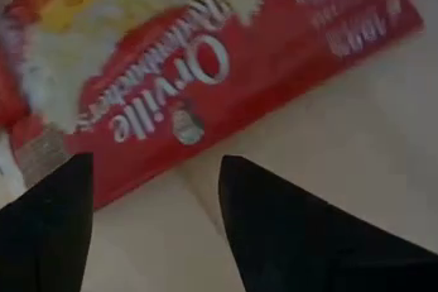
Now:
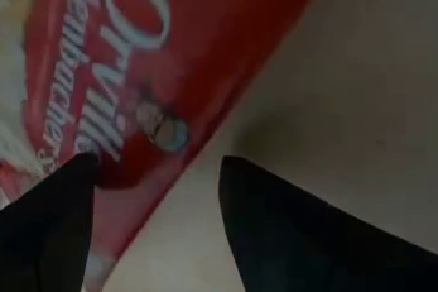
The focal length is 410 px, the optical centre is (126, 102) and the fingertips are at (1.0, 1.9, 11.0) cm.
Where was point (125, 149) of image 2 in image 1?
[152, 134]
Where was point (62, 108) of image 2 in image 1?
[119, 92]
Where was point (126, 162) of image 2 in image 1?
[148, 142]
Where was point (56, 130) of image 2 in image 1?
[104, 105]
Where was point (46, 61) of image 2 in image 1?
[126, 61]
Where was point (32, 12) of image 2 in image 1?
[136, 30]
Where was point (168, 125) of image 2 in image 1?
[191, 128]
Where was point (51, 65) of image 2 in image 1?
[128, 64]
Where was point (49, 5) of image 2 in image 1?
[149, 32]
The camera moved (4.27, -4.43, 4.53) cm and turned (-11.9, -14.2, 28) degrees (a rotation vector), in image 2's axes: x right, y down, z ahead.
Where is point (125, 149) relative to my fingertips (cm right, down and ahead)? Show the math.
Match in image 1: (152, 134)
Lens distortion: small
Corrected for the turn = (152, 134) rotated by (11.9, 14.2, -28) degrees = (246, 8)
Parallax in y = 8 - 149 = -141 px
Pixels from centre = 8 - 102 = -94 px
Depth = (focal length * move down - pixels from centre * move ahead) / parallax = (410 * (-4.43) - (-94) * 4.53) / (-141) = (-1816.3 - (-425.82)) / (-141) = -1390.48 / (-141) = 9.9 cm
Right of the camera = (x - centre x) * depth / focal length = (125 - 126) * 9.9 / 410 = 0.0 cm
Down from the camera = (y - centre y) * depth / focal length = (149 - 102) * 9.9 / 410 = 1.1 cm
From the fingertips = (right, down, depth) - fingertips = (0.0, 1.1, 9.9) - (1.0, 1.9, 11.0) = (-1.0, -0.8, -1.1) cm
Between the fingers? maybe
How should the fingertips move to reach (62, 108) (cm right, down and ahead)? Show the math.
Match in image 1: (119, 92)
Lens distortion: small
Corrected for the turn = (119, 92) rotated by (11.9, 14.2, -28) degrees = (194, -14)
Parallax in x = 194 - 62 = 132 px
Pixels from centre = 194 - 126 = 68 px
Depth = (focal length * move right - pixels from centre * move ahead) / parallax = (410 * 4.27 - 68 * 4.53) / 132 = (1750.7 - 308.04) / 132 = 1442.66 / 132 = 10.9 cm
Right of the camera = (x - centre x) * depth / focal length = (62 - 126) * 10.9 / 410 = -1.7 cm
Down from the camera = (y - centre y) * depth / focal length = (108 - 102) * 10.9 / 410 = 0.2 cm
From the fingertips = (right, down, depth) - fingertips = (-1.7, 0.2, 10.9) - (1.0, 1.9, 11.0) = (-2.7, -1.7, -0.1) cm
Between the fingers? maybe
